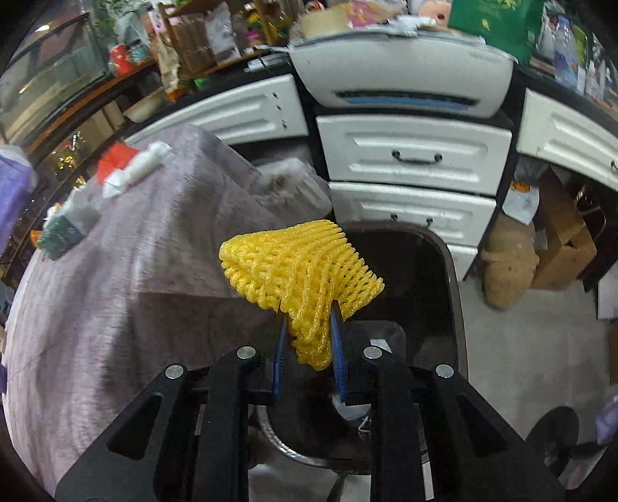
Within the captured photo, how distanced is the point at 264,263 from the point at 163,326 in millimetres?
86

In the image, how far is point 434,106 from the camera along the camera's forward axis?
339 millimetres

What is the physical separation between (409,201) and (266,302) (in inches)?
20.72

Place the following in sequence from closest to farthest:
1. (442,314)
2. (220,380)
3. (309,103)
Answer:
(220,380), (442,314), (309,103)

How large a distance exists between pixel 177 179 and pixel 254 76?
39.5cm

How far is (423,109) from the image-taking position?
0.36m

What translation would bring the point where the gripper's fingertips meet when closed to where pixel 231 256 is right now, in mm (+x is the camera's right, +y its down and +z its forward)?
(-43, -33, -9)

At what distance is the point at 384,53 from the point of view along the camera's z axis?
0.27 metres

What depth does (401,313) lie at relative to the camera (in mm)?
449

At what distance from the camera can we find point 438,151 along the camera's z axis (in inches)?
16.52

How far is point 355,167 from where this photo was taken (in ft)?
1.75

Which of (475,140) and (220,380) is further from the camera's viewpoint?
(475,140)

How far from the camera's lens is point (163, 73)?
19.07 inches

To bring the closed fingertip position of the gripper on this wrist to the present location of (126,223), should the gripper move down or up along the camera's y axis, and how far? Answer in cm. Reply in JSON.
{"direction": "up", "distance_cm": 6.0}

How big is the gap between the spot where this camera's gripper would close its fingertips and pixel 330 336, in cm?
3.4

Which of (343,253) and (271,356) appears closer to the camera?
(271,356)

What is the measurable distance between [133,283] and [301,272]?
102 mm

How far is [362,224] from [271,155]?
1.398 ft

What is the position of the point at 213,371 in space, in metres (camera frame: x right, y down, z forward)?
(-0.030, 0.038, 0.064)

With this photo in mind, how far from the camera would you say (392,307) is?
446mm

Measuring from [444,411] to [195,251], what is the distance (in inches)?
6.82

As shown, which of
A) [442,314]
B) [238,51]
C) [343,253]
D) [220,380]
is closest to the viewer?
[220,380]

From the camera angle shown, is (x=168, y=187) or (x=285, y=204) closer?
(x=168, y=187)

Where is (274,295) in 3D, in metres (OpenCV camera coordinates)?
(-0.016, 0.020, 0.105)

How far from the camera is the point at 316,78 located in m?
0.37

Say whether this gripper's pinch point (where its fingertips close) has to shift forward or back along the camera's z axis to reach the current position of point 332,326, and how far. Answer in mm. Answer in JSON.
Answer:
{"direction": "back", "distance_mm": 35}

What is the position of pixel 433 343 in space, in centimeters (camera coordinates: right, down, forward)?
(16.0, 12.1, 26.3)
